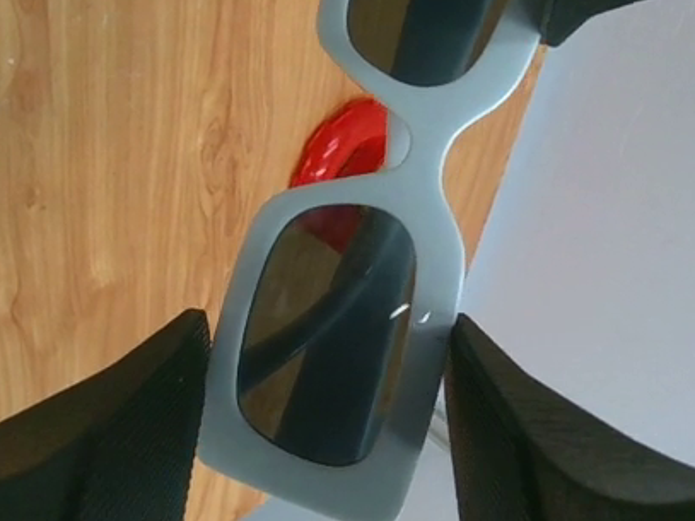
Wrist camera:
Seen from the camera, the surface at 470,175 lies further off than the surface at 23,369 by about 0.261 m.
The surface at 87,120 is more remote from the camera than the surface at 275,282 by 0.179 m.
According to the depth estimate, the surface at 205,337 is 0.131 m from the camera.
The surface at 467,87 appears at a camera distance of 0.134 m.
